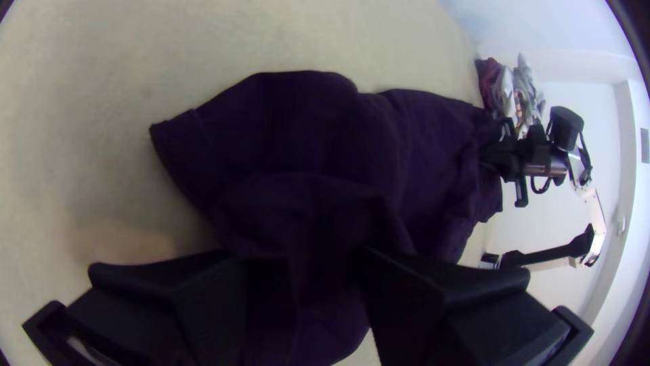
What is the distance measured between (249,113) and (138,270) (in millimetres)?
78

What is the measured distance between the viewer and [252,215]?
87 mm

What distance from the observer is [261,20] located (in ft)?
0.357

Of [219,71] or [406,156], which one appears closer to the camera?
[219,71]

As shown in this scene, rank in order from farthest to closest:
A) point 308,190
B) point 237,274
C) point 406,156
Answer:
point 406,156 > point 308,190 > point 237,274

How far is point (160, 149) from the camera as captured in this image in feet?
0.272

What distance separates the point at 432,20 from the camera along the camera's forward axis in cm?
27.2

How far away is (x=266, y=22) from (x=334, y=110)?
0.231ft

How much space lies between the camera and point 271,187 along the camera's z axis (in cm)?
9.2

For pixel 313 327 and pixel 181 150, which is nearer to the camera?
pixel 181 150

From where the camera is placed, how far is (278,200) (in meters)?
0.091

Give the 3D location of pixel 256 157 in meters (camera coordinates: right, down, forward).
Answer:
(-0.022, -0.013, 0.100)

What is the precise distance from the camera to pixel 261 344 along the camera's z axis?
9.1 centimetres

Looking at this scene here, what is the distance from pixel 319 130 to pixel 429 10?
1.238 ft

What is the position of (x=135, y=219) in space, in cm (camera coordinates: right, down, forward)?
(-7.5, 1.4, 8.0)

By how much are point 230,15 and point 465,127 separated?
10.35 inches

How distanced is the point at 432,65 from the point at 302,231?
0.292 meters

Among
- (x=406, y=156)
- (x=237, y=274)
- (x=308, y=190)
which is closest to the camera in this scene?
(x=237, y=274)

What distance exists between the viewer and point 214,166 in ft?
0.296

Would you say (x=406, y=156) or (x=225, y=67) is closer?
(x=225, y=67)

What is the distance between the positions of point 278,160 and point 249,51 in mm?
64

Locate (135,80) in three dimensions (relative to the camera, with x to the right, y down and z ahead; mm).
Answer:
(-77, -48, 75)

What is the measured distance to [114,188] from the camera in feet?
0.243
